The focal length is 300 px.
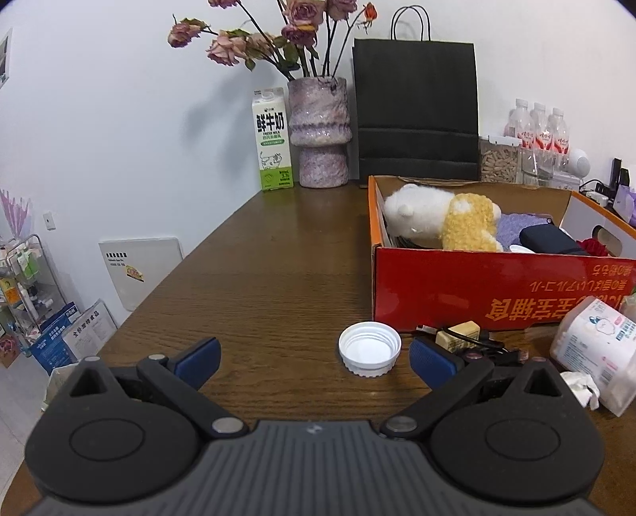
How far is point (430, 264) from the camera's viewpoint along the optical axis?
6.99 inches

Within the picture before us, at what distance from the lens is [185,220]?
2.774 feet

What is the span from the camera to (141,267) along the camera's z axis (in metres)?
0.961

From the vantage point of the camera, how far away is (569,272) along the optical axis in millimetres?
158

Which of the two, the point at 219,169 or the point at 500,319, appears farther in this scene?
the point at 219,169

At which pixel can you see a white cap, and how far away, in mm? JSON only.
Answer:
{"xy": [370, 353], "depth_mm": 181}

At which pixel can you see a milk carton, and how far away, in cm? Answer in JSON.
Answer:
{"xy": [272, 139], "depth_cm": 59.9}

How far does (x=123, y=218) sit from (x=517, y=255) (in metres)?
1.094

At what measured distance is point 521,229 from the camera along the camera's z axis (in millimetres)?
315

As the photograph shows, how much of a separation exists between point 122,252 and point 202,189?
18.30 inches

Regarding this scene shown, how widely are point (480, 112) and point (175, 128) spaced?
810 mm

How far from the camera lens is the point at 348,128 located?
1.876 ft

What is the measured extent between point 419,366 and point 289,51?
1.959 ft

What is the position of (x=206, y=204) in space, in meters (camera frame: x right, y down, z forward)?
(-0.315, -0.179, 0.809)

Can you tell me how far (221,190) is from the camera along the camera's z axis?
0.780 m

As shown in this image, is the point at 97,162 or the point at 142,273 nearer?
the point at 97,162

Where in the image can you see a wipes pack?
(596, 349)

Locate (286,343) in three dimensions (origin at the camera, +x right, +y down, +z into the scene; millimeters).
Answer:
(-22, 59, 219)

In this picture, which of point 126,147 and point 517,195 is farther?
point 126,147

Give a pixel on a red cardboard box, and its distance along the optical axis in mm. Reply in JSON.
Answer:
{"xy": [477, 286], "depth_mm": 179}

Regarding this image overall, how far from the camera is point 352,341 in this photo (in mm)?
192
